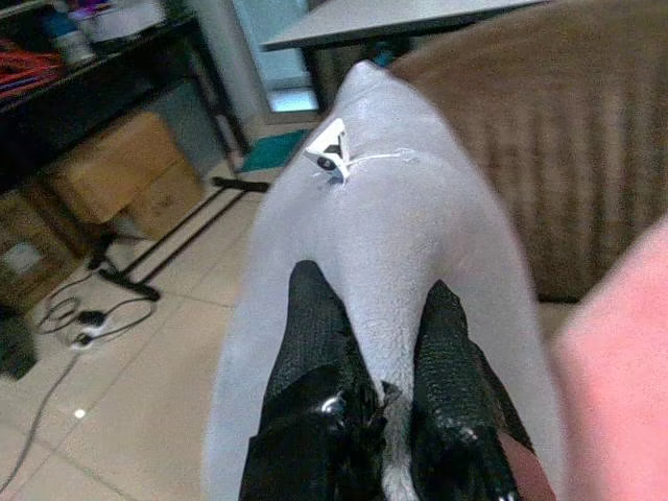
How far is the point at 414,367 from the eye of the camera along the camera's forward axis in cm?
6.3

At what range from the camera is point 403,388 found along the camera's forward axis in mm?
61

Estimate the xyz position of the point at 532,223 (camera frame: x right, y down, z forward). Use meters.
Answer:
(0.252, -0.030, 0.543)

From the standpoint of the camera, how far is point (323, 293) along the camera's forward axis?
71 millimetres

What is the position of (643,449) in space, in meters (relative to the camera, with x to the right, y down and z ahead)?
(0.186, 0.122, 0.259)

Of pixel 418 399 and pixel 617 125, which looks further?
pixel 617 125

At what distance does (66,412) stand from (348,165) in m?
1.369

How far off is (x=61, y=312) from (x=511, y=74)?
158.9 cm

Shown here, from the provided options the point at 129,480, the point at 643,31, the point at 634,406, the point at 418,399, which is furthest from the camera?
the point at 129,480

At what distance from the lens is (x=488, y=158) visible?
0.529 m

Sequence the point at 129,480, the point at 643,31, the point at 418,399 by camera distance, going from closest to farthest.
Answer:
the point at 418,399
the point at 643,31
the point at 129,480

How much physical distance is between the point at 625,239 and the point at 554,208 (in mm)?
88

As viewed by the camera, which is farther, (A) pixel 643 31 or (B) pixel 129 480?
(B) pixel 129 480

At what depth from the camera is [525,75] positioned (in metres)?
0.506

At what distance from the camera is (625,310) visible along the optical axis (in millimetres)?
307

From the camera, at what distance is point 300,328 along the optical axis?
6.6 cm

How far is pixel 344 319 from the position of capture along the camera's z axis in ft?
0.216

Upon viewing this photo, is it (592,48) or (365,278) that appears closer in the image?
(365,278)

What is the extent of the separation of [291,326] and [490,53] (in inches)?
21.78

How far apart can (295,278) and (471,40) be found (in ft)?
1.851

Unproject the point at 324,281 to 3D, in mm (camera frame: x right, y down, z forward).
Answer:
(-2, 6, 74)

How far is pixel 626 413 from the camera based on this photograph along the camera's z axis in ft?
0.895
